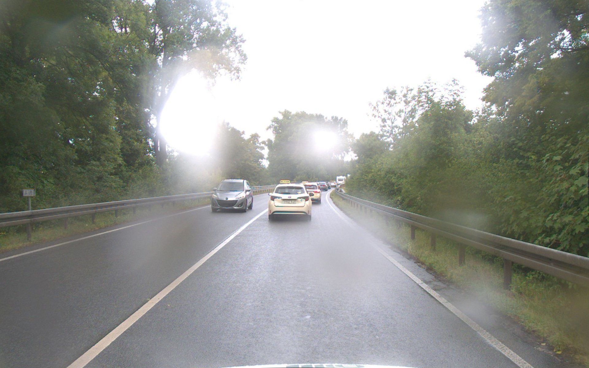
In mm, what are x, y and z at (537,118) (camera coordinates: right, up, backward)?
(6555, 1649, -13654)

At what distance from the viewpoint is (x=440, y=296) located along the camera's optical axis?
22.5 ft

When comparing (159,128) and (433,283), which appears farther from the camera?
(159,128)

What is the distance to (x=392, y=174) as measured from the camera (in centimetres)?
2330

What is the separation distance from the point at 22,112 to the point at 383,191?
17.8 meters

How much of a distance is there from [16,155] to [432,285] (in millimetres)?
15630

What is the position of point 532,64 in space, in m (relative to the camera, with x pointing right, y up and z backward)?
(5.53, 2.64, -11.76)

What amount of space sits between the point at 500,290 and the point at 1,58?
616 inches

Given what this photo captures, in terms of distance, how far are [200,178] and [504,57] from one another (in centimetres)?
2941

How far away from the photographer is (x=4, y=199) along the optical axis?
1598 cm

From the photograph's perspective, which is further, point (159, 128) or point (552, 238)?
point (159, 128)

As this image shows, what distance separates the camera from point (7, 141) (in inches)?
667

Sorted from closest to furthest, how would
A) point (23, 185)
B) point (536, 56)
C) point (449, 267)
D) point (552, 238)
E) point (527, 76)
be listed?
1. point (552, 238)
2. point (449, 267)
3. point (536, 56)
4. point (527, 76)
5. point (23, 185)

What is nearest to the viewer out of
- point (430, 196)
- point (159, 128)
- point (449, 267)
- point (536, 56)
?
point (449, 267)

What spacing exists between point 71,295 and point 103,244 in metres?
5.50

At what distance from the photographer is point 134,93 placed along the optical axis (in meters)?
19.4

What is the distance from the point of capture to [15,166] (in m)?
16.8

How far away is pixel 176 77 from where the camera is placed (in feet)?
157

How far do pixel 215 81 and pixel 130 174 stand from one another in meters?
22.5

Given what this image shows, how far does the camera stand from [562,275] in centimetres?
563

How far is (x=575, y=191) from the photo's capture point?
751cm

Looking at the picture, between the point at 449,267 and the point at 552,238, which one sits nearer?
the point at 552,238

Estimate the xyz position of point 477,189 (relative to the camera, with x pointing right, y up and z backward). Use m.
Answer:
(3.76, -0.18, -10.44)
